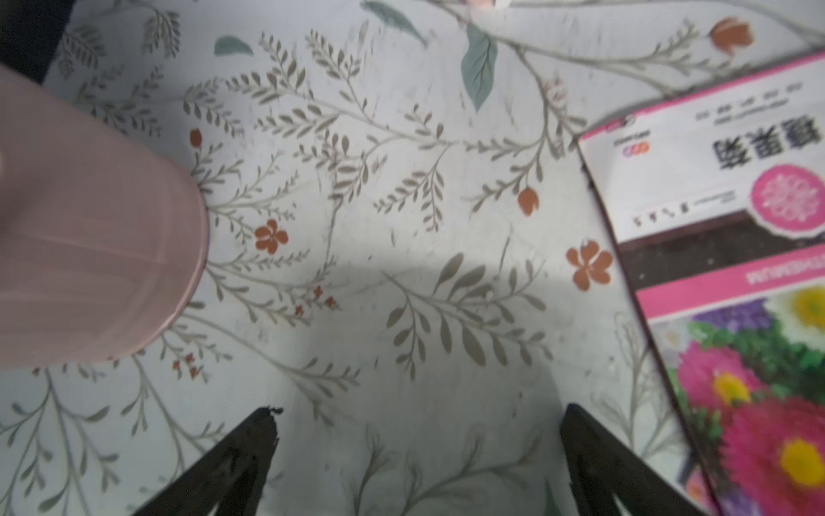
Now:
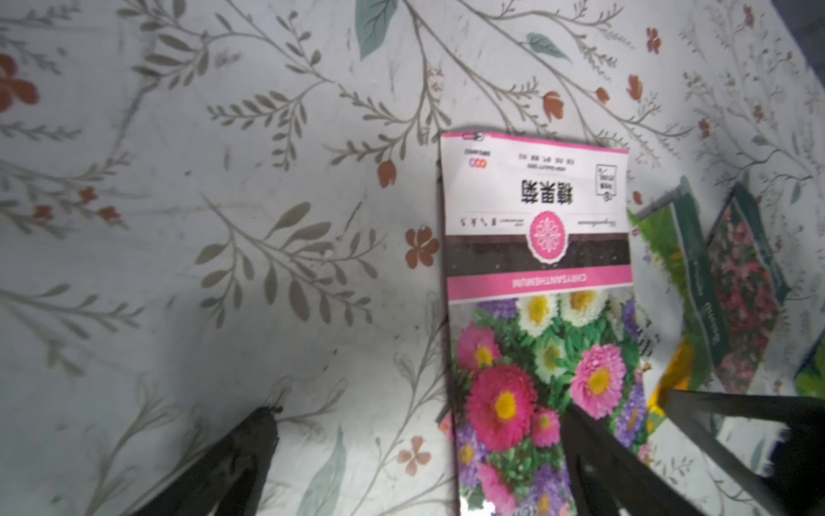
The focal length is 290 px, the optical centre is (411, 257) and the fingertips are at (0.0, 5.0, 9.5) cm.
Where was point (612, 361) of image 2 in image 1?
out of view
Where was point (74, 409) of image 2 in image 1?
[332, 453]
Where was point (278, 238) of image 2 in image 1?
[442, 291]
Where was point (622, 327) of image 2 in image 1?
out of view
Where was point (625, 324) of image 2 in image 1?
out of view
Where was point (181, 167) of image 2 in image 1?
[365, 255]
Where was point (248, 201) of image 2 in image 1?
[414, 266]
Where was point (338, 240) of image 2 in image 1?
[496, 279]
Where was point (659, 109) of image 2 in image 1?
out of view
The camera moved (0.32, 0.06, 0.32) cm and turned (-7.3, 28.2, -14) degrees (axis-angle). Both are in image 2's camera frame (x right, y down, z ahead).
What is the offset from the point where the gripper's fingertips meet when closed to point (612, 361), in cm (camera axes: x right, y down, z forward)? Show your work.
Same point in image 1: out of view, so can't triangulate
Depth ≈ 15.4 cm
Right of the camera ≈ 10.7 cm
Down from the camera ≈ 5.2 cm
From the fingertips = (right, down, depth) − fingertips = (10.7, 5.2, 15.4) − (0.0, 5.0, 9.5) = (10.7, 0.2, 5.9) cm
Would closing now pinch that exact spot? no
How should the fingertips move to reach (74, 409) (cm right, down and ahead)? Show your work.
Same point in image 1: (332, 453)
Lens distortion: small, but non-square pixels can throw off triangulation
Depth ≈ 7.9 cm
Right of the camera ≈ -9.3 cm
Down from the camera ≈ 3.9 cm
From the fingertips = (right, down, depth) − fingertips = (-9.3, 3.9, 7.9) − (0.0, 5.0, 9.5) = (-9.3, -1.1, -1.6) cm
Would closing now pinch that exact spot? no
